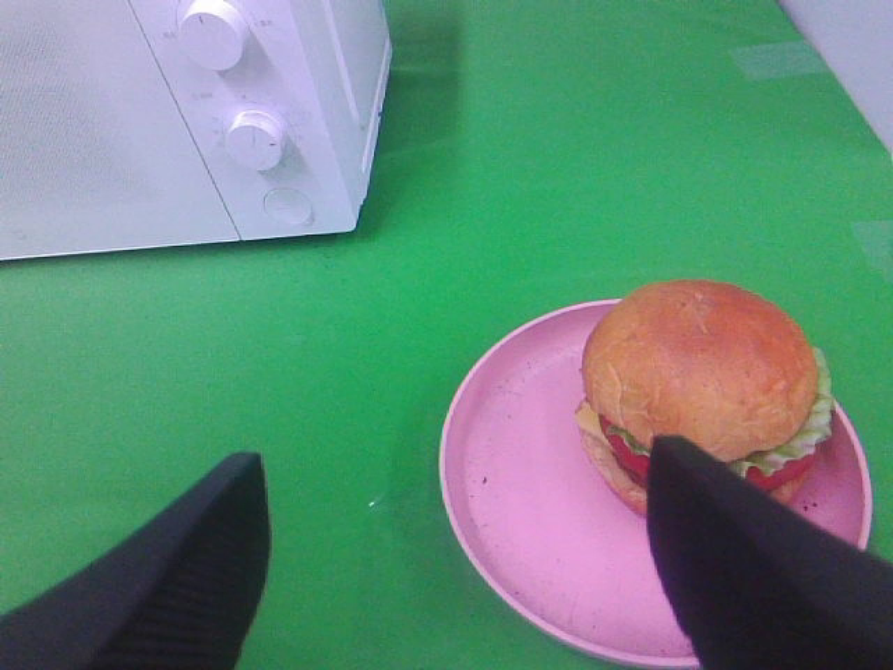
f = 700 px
| the burger near (696, 377) left-right offset | Right by 110 millimetres |
